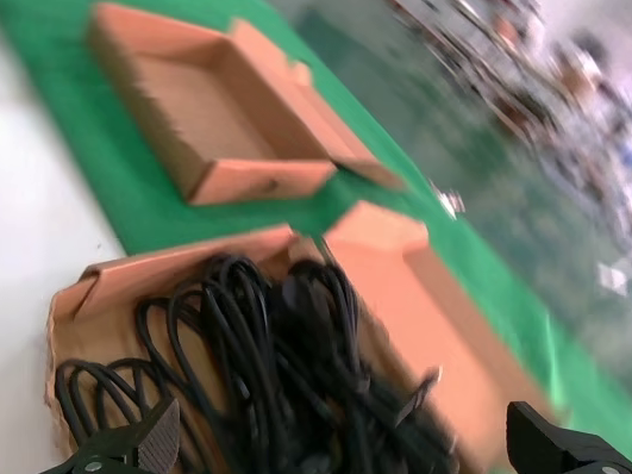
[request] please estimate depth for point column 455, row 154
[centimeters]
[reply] 311.1 centimeters
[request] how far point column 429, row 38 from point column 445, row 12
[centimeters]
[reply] 32.0 centimeters
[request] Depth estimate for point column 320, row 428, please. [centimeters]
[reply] 31.4 centimeters
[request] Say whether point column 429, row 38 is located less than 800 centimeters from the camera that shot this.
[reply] yes
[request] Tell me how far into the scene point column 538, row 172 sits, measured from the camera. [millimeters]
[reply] 3826 millimeters
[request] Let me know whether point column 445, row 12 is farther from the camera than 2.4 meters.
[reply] yes
